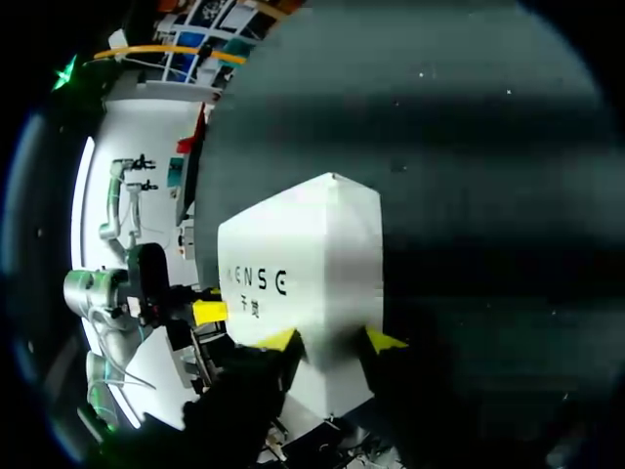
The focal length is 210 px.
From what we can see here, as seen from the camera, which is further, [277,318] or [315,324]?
[277,318]

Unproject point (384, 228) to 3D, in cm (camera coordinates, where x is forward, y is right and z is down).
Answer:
(12.1, 3.5, -1.4)

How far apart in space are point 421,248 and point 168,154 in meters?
3.503

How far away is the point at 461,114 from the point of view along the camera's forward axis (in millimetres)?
77

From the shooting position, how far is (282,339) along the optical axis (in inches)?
3.67

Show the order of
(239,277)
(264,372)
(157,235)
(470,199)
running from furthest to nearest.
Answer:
(157,235), (239,277), (470,199), (264,372)

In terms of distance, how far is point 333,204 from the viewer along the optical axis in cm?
9.2

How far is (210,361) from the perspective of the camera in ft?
6.888

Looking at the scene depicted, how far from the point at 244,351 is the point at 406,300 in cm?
9.1

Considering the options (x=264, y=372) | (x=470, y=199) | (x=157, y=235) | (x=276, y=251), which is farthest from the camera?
(x=157, y=235)

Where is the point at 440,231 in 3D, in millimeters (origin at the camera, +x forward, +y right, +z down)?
(96, 60, -10)

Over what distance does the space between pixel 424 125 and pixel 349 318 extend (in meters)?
0.117

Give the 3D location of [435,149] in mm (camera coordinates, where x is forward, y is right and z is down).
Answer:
(93, 61, -56)

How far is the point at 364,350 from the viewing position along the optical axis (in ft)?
0.317

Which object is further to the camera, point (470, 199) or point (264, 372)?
point (470, 199)

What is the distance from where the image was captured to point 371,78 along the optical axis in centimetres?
11.5

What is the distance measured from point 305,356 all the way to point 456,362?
88 millimetres

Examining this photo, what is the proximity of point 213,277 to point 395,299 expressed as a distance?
0.442 metres

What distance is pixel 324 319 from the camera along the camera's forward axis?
91 millimetres

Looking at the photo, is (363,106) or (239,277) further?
(239,277)

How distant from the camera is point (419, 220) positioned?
105mm

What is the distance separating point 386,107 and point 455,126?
0.052 meters

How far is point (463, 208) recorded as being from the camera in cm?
8.6
